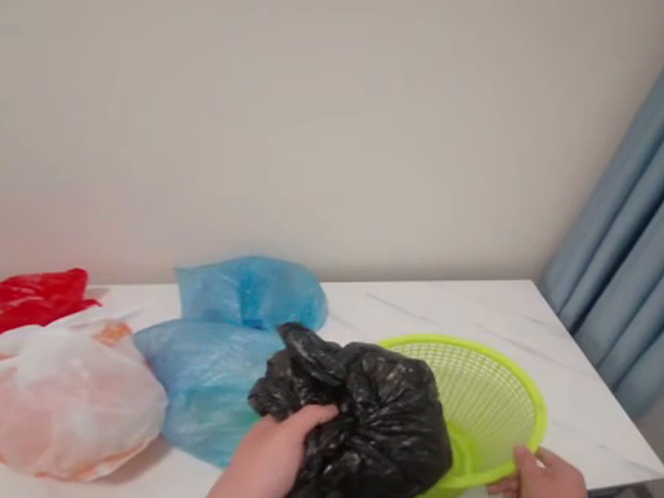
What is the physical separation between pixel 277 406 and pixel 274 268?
605 mm

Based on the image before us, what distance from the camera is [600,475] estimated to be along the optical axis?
644 millimetres

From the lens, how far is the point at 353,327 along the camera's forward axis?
924 mm

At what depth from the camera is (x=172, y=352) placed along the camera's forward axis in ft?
2.339

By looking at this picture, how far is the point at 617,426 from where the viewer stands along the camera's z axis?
71.1 cm

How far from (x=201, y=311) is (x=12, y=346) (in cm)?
26.9

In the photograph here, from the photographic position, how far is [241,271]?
931mm

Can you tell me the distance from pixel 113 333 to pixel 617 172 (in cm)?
83.7

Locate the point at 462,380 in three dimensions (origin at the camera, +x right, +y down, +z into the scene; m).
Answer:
(0.185, 0.248, 0.649)

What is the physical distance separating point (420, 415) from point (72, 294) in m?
0.753

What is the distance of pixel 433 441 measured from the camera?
347 millimetres

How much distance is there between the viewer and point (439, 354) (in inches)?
26.12

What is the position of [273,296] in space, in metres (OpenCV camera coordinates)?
(-0.094, 0.114, 0.884)

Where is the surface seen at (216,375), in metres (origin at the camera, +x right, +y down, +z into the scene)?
(-0.146, 0.224, 0.674)

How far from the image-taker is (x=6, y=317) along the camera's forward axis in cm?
76.8

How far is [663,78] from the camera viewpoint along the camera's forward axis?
26.30 inches
